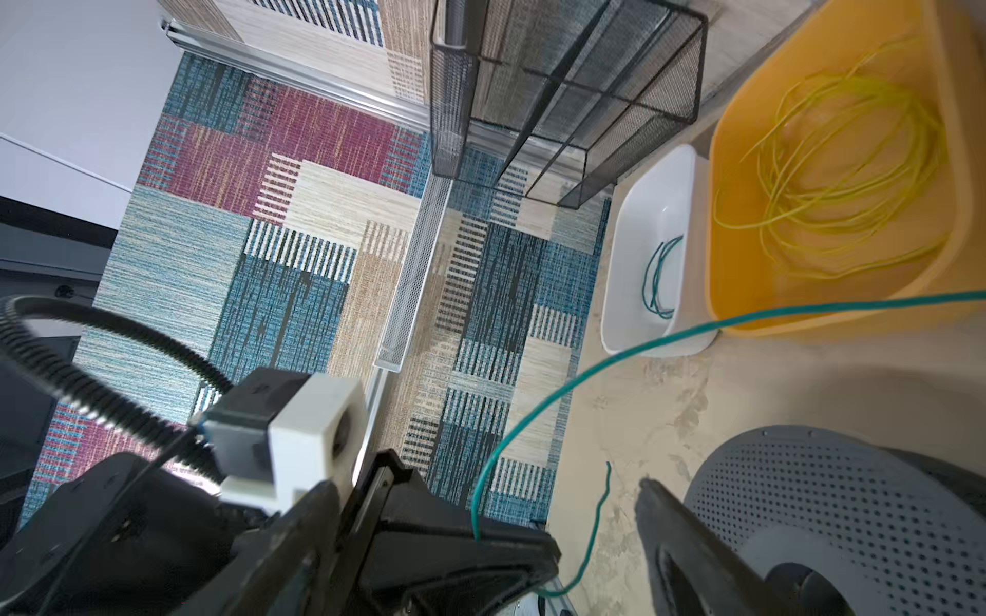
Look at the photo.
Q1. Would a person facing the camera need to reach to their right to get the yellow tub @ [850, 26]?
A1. No.

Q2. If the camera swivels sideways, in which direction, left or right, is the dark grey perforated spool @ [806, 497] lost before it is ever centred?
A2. Left.

